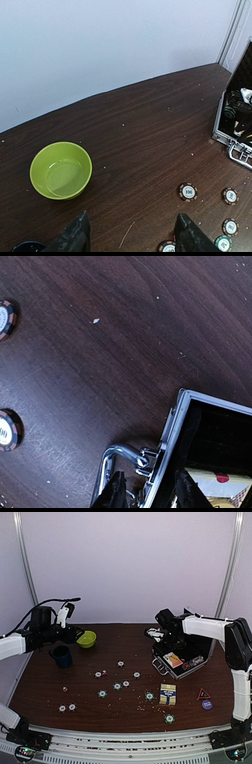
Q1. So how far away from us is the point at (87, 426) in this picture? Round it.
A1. 15 centimetres

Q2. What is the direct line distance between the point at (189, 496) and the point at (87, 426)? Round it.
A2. 10 centimetres

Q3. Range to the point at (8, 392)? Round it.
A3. 15 centimetres

